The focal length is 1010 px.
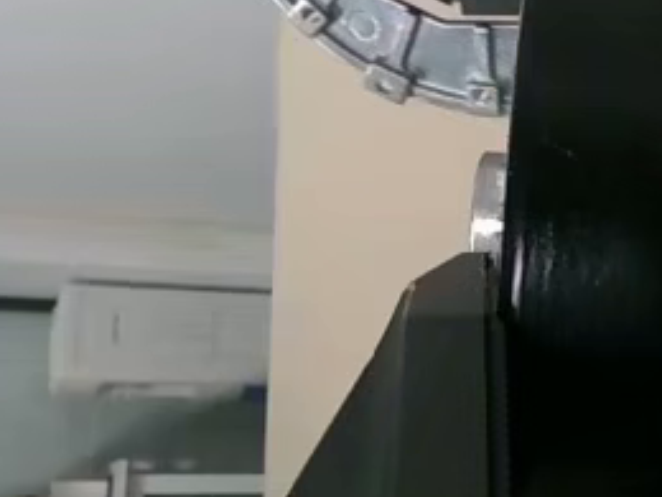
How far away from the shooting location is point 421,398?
0.224 feet

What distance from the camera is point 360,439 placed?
0.226ft

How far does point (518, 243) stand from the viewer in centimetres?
7.7

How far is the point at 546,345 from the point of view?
0.246 ft

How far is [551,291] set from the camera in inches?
2.95

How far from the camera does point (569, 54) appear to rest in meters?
0.078

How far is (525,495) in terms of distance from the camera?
78mm

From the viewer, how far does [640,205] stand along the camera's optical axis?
7.4 cm

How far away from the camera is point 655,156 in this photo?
75 mm

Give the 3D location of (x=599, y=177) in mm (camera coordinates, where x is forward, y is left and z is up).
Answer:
(75, -21, 5)
